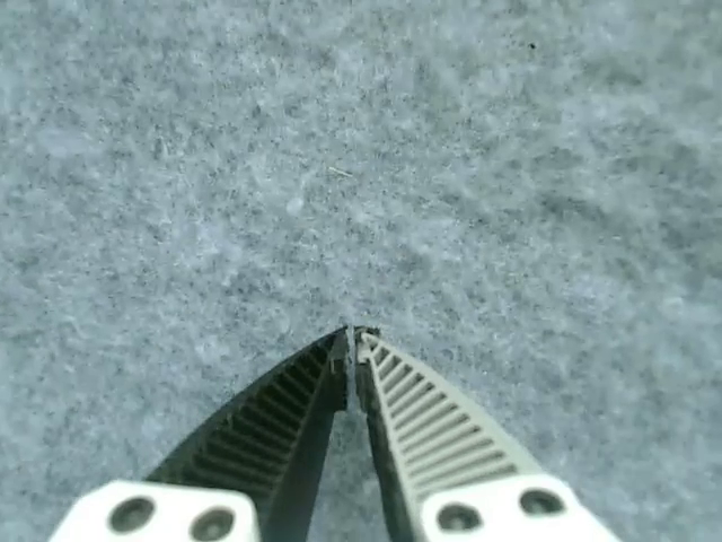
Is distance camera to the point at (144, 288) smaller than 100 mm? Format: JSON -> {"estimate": false}
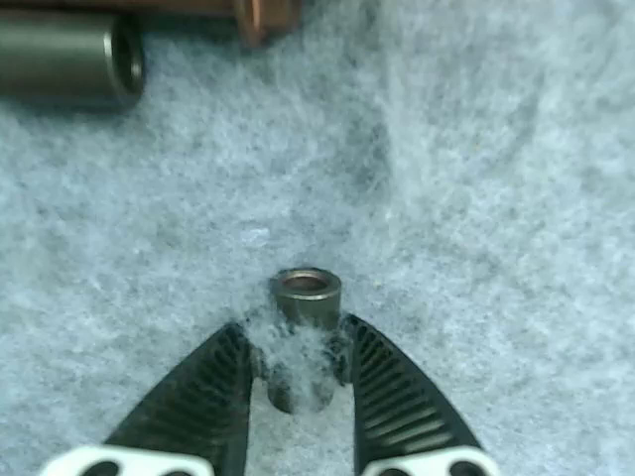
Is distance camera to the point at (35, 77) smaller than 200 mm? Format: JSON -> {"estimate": true}
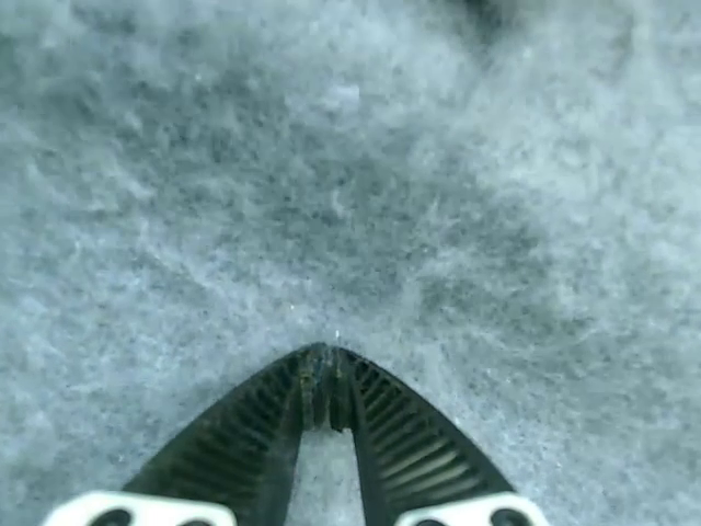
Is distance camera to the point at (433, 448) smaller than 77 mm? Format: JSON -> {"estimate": false}
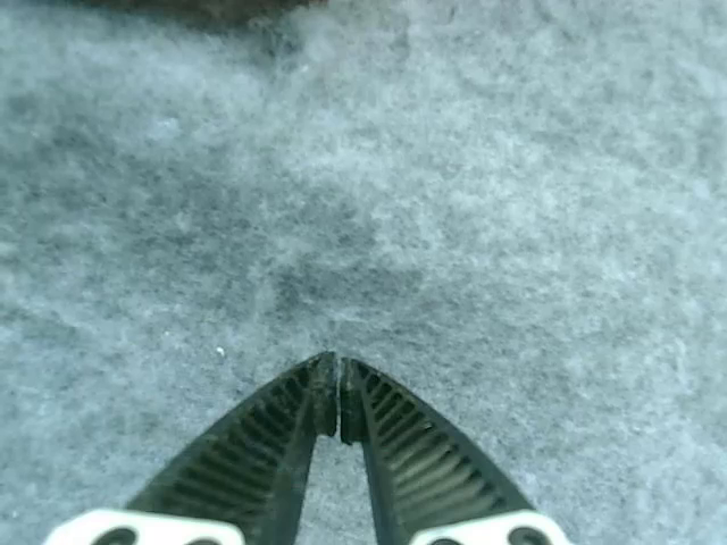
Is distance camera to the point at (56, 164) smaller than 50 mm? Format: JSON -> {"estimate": false}
